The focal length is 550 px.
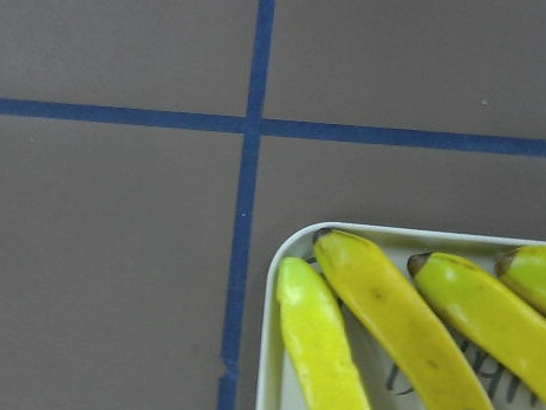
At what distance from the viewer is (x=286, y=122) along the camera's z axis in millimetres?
316

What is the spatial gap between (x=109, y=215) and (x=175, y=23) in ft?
0.400

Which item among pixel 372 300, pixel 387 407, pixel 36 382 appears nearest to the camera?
pixel 372 300

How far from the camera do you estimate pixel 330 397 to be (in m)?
0.254

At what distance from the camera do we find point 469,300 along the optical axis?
258 mm

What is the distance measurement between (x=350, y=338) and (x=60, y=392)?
0.162 metres

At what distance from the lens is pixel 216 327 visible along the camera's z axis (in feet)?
0.982

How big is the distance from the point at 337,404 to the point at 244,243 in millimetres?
100

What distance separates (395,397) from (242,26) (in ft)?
0.742

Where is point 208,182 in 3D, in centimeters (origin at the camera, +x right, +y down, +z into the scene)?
(-3.7, -1.3, 31.4)

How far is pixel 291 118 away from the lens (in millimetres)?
316

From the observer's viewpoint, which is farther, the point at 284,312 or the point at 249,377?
the point at 249,377

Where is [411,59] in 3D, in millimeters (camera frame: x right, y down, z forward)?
(79, -83, 315)

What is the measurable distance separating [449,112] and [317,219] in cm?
9.5

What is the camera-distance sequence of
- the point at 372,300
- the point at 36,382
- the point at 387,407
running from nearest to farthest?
the point at 372,300
the point at 387,407
the point at 36,382

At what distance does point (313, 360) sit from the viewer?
0.258 meters

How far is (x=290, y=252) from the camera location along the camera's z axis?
0.292m

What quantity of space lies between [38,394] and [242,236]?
0.143 metres

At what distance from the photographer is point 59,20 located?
34.2cm

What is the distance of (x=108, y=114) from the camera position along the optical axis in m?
0.328

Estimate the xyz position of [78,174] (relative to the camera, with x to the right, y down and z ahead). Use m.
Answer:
(-0.114, -0.018, 0.323)

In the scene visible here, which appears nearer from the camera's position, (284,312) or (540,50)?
(284,312)

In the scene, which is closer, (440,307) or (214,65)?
(440,307)
